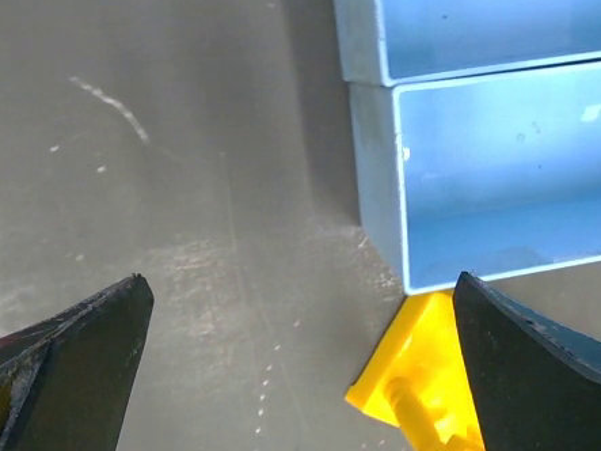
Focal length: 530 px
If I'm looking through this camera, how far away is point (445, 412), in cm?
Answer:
27.5 centimeters
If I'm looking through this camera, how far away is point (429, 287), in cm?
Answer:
19.1 centimeters
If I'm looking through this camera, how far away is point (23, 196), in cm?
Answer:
23.6 centimeters
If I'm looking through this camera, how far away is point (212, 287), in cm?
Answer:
25.8 centimeters
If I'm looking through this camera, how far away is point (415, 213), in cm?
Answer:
25.7 centimeters
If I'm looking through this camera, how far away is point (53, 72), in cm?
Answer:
22.5 centimeters
